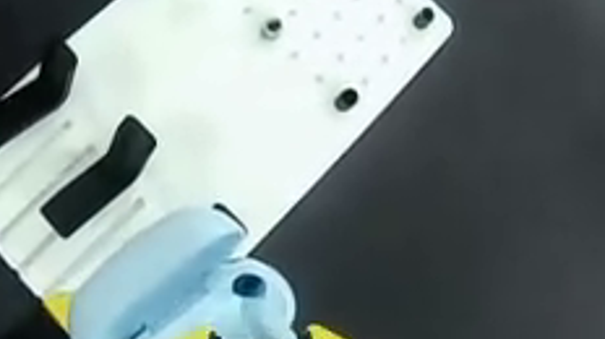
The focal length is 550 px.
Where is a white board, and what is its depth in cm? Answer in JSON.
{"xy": [181, 56], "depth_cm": 31.0}
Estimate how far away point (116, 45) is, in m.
0.305
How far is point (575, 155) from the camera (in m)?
0.349
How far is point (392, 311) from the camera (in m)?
0.302
